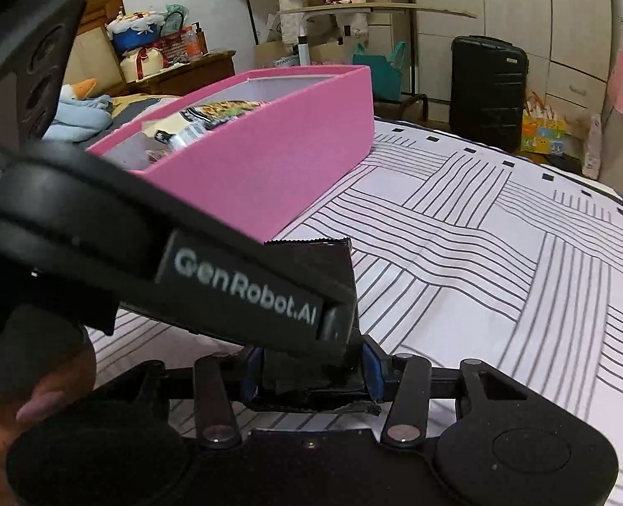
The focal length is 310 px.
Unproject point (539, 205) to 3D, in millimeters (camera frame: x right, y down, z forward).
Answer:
(230, -52, 253)

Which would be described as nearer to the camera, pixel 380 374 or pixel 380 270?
pixel 380 374

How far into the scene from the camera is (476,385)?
7.2 centimetres

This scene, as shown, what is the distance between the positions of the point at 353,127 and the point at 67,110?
35.94 inches

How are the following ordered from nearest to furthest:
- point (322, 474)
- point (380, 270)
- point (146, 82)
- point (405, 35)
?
point (322, 474) → point (380, 270) → point (146, 82) → point (405, 35)

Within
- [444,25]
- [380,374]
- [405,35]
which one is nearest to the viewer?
[380,374]

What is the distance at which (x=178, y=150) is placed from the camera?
0.566ft

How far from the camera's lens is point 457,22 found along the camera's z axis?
107.6 centimetres

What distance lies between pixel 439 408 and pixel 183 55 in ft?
4.704

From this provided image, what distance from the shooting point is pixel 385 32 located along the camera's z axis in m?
1.370

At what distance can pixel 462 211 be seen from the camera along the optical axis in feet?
0.839

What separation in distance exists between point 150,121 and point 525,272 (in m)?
0.412

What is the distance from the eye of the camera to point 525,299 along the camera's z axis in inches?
6.98

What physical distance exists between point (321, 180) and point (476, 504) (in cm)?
28.9

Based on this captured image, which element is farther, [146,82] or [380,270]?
[146,82]

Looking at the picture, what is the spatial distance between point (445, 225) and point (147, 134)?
1.007 ft

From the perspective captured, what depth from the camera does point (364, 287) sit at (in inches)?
8.00

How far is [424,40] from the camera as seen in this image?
3.984 ft

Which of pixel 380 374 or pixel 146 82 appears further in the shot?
pixel 146 82

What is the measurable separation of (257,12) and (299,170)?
1.828 meters

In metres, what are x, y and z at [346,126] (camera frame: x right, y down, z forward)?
(0.037, -0.133, 0.308)

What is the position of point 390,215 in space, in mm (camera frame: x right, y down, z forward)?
(67, -32, 261)

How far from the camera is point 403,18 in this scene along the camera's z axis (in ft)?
4.093
